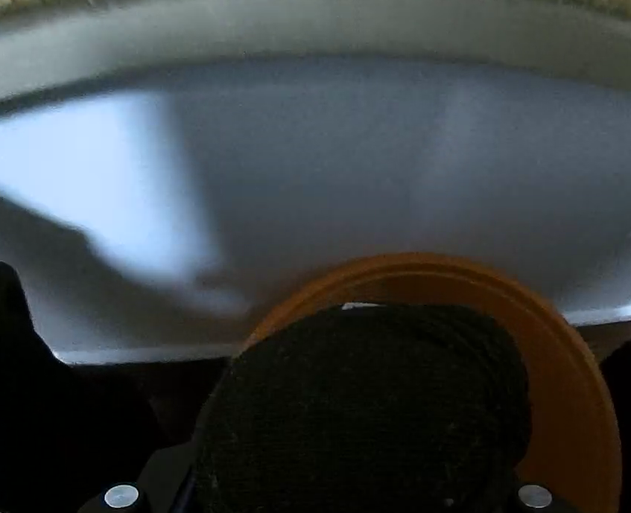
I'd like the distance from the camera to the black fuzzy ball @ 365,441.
6.6 cm

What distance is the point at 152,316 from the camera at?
29.9 cm

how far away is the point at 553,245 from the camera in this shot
24.4 cm

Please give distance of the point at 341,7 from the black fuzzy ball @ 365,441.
7.7 cm

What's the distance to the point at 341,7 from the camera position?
7.8 cm

